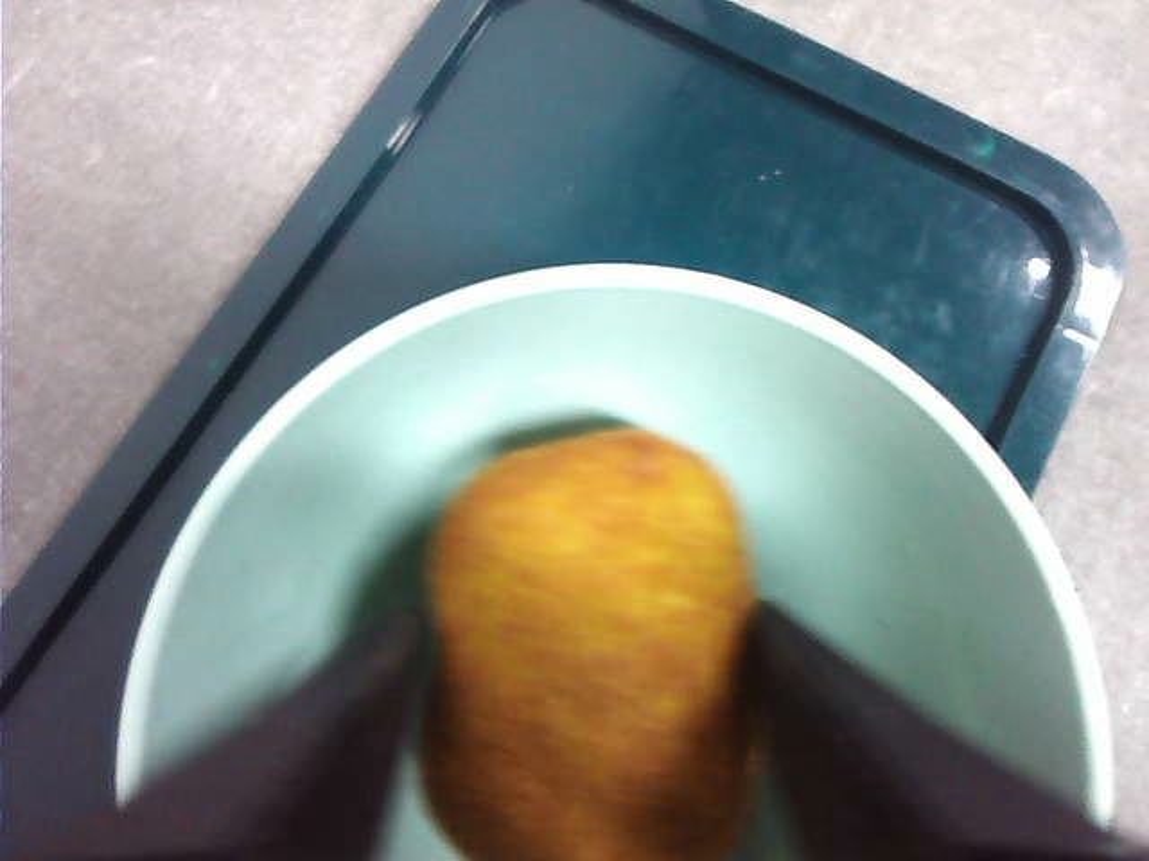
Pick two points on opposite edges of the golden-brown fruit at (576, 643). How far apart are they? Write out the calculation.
Actual span ≈ 4.1 cm
Edge pixels: (439, 641), (742, 647)
Span in the image = √((742 - 439)² + (647 - 641)²) = 303 px
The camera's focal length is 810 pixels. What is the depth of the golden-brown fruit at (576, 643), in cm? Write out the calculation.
Distance from the camera = focal length × actual span / span in the image = 810 × 4.1 / 303 = 11.0 cm
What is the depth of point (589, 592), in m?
0.104
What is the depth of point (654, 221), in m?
0.183
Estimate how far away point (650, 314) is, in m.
0.121
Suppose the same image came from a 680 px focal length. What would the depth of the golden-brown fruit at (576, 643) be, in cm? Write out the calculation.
Distance from the camera = focal length × actual span / span in the image = 680 × 4.1 / 303 = 9.2 cm
